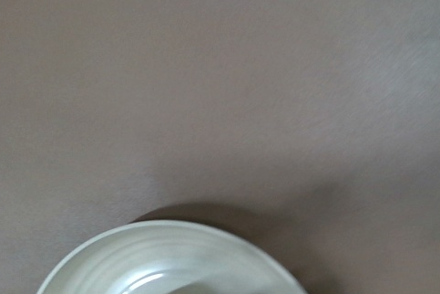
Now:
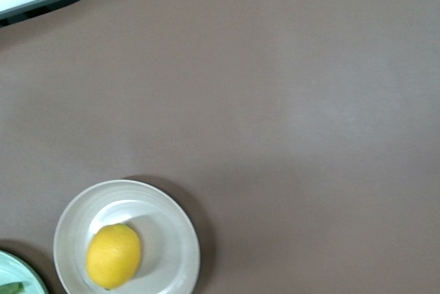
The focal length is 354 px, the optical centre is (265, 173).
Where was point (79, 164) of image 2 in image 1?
[55, 205]
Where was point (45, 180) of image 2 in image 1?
out of view
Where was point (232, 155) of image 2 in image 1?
[357, 131]
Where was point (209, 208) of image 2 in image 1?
[324, 248]
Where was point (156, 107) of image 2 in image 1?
[182, 63]
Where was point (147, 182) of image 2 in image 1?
[189, 216]
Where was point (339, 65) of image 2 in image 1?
out of view
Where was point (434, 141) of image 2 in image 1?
out of view
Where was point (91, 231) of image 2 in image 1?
out of view
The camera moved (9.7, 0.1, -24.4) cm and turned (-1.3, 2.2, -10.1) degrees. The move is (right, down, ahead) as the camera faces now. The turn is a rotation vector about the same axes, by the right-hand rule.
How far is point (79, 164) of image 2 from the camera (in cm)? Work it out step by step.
Same point in image 1: (55, 205)
Lens distortion: small
Without the rotation = (55, 205) rotated by (1.3, -2.2, 10.1) degrees = (35, 158)
Disparity in x = 35 - 79 = -44 px
Pixels from centre = 35 - 265 = -230 px
Depth = (focal length · move right - pixels from centre · move ahead) / disparity = (354 · 9.7 - (-230) · (-24.4)) / (-44) = (3433.8 - 5612) / (-44) = -2178.2 / (-44) = 49.5 cm
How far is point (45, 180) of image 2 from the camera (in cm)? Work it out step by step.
Same point in image 1: out of view, so can't triangulate
Estimated depth ≈ 49.6 cm
